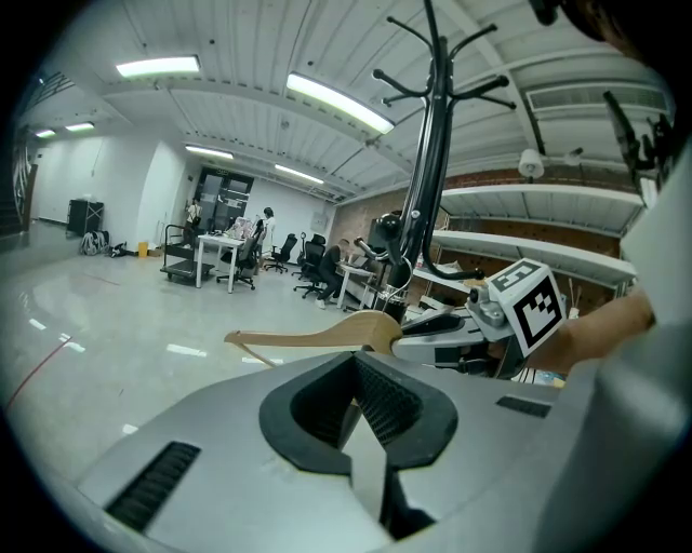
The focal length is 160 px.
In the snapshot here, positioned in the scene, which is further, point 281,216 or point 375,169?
point 281,216

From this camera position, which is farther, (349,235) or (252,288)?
(349,235)

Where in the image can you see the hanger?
[316, 338]

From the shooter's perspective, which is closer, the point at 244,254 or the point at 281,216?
the point at 244,254

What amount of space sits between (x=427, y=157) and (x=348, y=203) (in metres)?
5.092

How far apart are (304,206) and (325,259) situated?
2951mm

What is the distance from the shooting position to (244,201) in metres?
4.244

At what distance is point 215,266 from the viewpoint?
2.774 m

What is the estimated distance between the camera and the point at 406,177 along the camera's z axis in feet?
9.267

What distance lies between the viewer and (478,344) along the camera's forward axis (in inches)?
5.51

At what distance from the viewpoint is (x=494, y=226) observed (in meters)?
1.411

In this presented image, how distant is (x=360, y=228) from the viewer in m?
4.048

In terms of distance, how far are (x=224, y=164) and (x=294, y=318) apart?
491.8cm

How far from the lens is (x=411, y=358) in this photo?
0.177 m

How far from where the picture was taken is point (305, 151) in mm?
2987

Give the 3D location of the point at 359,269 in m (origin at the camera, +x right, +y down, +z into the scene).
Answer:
(0.204, -0.100, 2.992)

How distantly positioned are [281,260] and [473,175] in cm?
450.3

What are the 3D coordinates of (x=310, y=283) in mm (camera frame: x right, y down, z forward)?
(-911, 211, 3871)
